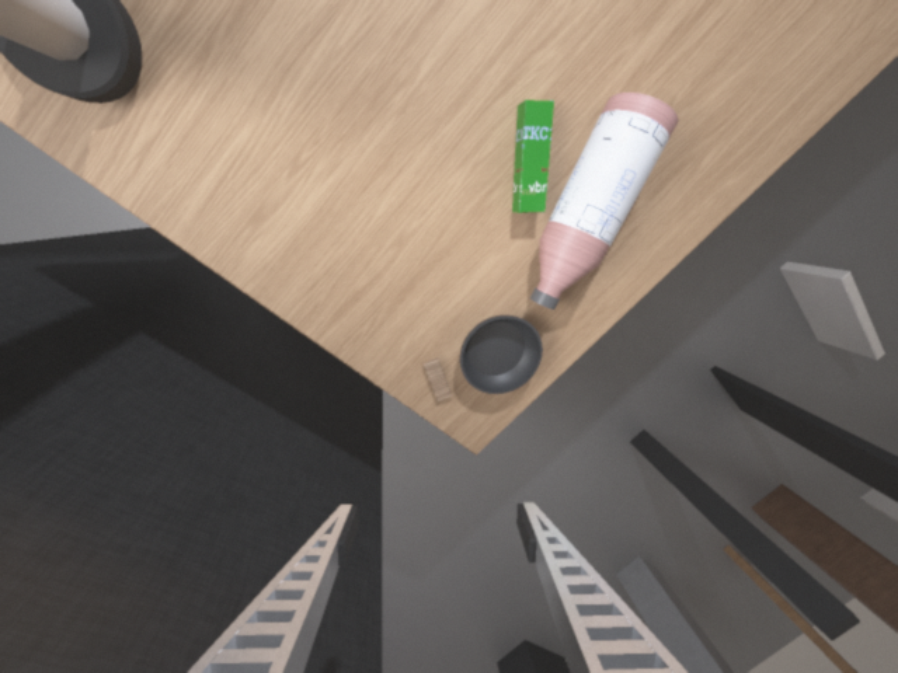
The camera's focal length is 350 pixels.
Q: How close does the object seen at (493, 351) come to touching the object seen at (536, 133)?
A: 10.8 cm.
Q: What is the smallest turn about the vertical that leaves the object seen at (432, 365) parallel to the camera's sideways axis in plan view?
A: 72°.
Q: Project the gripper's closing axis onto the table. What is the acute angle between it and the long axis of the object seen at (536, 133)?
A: 89°.
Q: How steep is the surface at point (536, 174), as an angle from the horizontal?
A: 0°.
